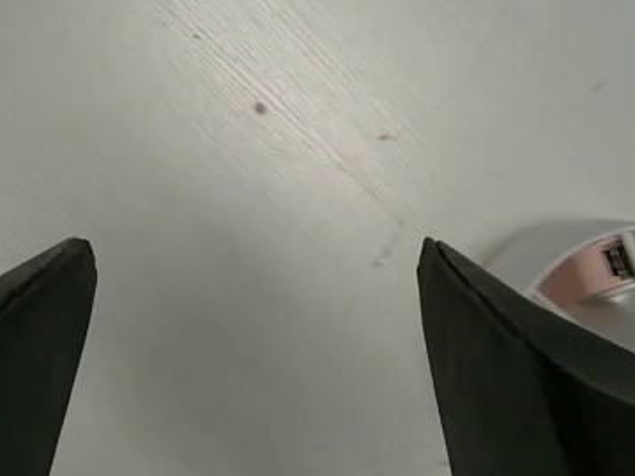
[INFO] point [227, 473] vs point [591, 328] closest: point [591, 328]
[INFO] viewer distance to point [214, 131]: 0.396 m
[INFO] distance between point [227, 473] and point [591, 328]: 0.219 m
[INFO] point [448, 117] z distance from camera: 0.405 m
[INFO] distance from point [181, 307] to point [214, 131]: 0.103 m
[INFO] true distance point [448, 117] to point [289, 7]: 0.113 m
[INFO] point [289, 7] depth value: 0.393 m
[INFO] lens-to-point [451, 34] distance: 0.401 m
